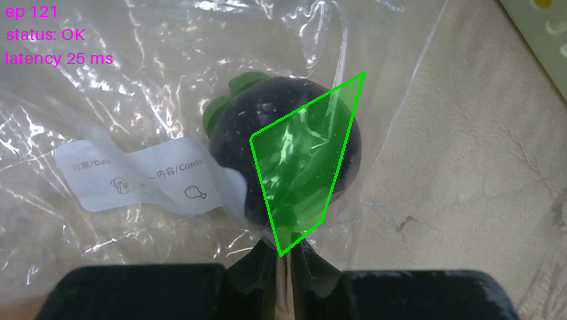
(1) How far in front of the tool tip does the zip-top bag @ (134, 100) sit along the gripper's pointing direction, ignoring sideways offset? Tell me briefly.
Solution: Roughly 50 mm ahead of the tips.
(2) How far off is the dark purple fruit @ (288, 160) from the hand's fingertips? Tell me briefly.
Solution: approx 58 mm
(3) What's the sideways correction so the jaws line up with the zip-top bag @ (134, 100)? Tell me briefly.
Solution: From here, 77 mm to the left.
